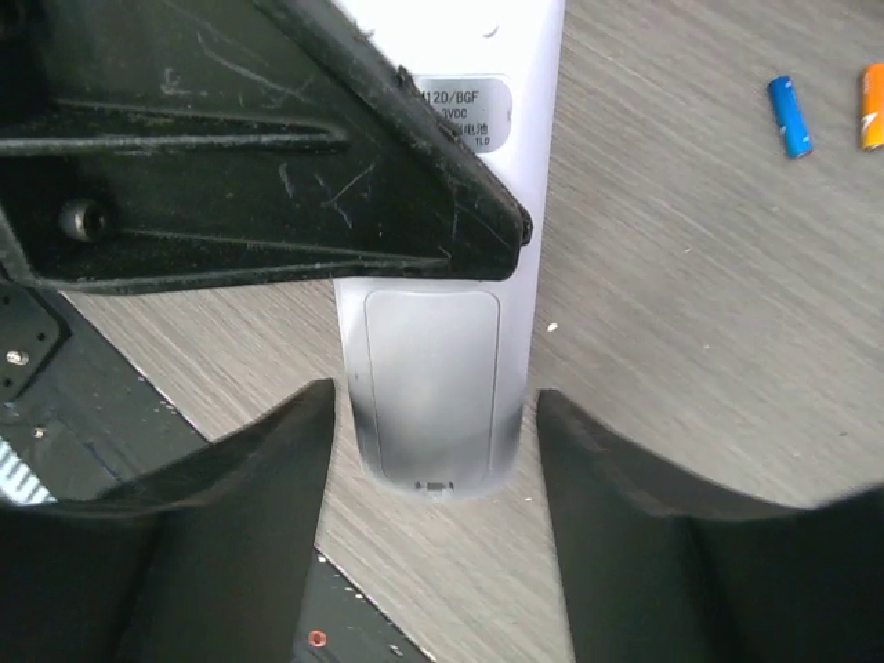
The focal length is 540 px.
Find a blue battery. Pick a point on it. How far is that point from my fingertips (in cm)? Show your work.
Where the fingertips would meet: pixel (433, 396), depth ≈ 14.9 cm
Blue battery: pixel (781, 89), depth ≈ 27.9 cm
Forward = object depth − fingertip depth = 27.9 − 14.9 = 13.0 cm
Right of the fingertips ≈ 17.9 cm
Down from the fingertips ≈ -14.4 cm
Distance = √(forward² + right² + down²) = √(13.0² + 17.9² + (-14.4)²) = 26.4 cm
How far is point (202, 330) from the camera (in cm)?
34.6
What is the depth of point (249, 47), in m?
0.075
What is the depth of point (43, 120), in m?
0.077
